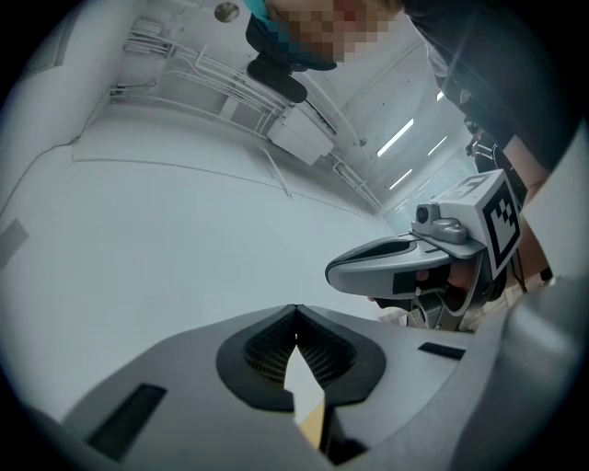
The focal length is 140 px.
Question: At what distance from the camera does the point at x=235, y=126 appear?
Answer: 1.32 m

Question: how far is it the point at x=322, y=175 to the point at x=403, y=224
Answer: 4.78 m

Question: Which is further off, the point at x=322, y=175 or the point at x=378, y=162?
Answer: the point at x=378, y=162

